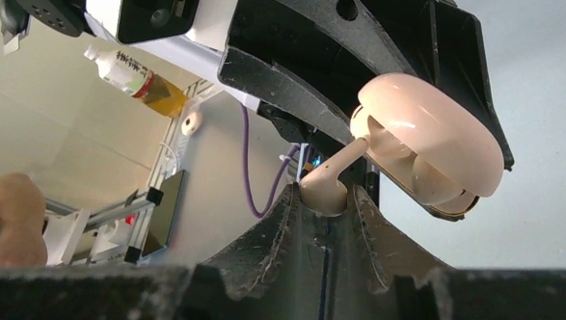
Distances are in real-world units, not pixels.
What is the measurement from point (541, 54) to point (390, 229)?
1.339ft

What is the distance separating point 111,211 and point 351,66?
86.4cm

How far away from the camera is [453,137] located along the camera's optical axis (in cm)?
11.5

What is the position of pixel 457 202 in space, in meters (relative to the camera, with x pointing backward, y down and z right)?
(-0.136, 0.015, 0.059)

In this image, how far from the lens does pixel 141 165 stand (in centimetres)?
181.9

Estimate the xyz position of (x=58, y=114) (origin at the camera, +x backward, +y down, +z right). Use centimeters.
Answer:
(-159.2, -16.9, -81.2)

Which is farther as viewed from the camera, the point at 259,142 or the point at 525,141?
the point at 259,142

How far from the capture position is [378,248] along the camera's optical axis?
8.6 cm

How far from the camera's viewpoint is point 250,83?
190 mm

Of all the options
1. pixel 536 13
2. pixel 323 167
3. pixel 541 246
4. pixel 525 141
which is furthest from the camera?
pixel 536 13

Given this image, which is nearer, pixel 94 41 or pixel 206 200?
pixel 206 200

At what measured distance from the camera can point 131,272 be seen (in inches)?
1.42

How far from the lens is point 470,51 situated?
169 mm

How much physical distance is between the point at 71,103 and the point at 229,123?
1006mm

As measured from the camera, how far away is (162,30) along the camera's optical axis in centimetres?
19.1

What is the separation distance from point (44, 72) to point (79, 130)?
27.2cm

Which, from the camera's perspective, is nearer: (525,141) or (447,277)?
(447,277)

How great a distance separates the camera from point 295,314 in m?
0.085

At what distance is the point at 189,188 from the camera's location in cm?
79.6

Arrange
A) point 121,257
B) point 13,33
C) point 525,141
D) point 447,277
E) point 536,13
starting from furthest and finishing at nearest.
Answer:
point 121,257 → point 13,33 → point 536,13 → point 525,141 → point 447,277

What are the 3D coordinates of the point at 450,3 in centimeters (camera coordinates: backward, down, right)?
(-17.6, -7.0, 7.5)

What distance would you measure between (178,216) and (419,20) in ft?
2.197

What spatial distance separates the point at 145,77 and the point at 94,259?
1.316 feet
